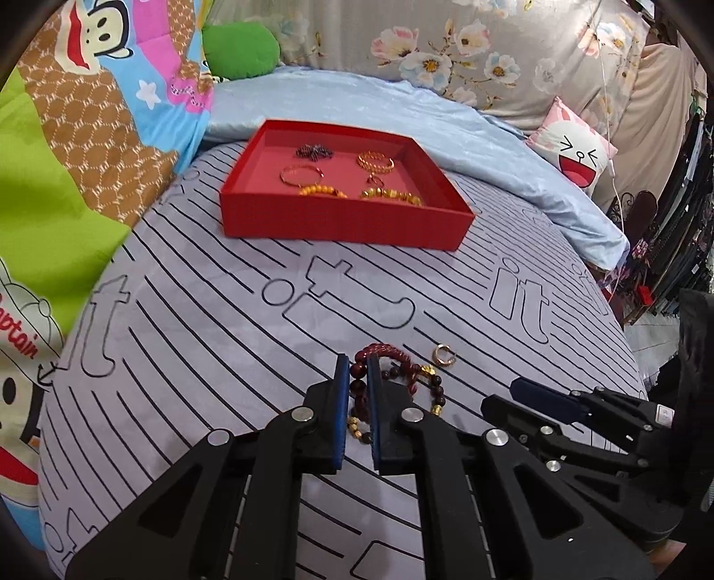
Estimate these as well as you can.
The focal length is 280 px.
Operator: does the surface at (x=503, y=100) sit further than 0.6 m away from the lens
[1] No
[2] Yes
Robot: [2] Yes
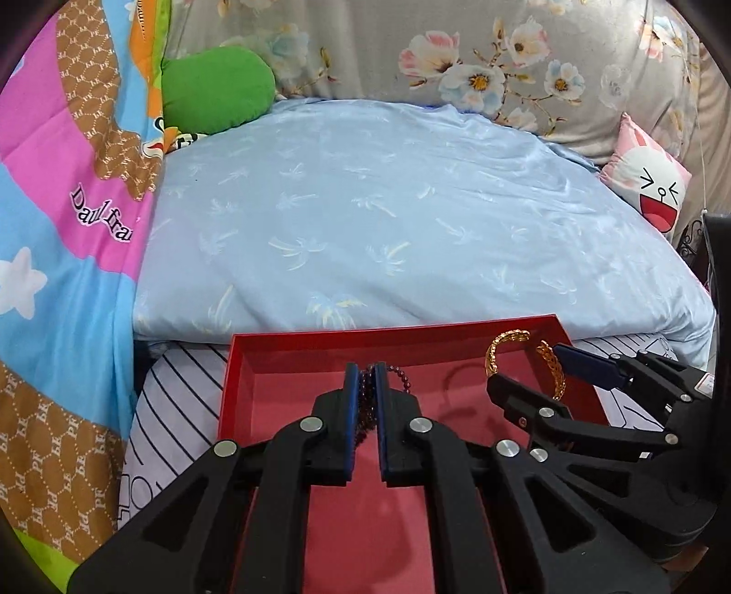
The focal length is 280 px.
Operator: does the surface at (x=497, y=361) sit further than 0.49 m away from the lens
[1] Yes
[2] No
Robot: [2] No
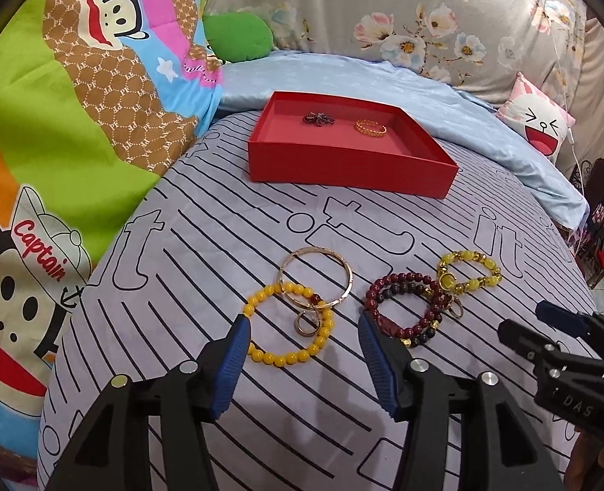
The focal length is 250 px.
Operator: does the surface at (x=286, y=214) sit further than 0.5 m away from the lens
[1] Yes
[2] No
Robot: [2] No
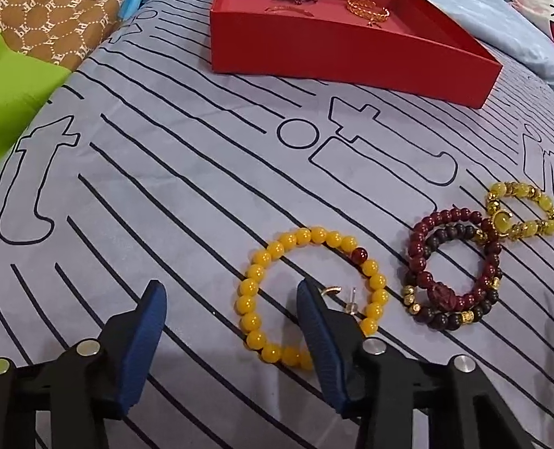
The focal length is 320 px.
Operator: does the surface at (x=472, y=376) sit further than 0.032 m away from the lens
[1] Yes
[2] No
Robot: [1] Yes
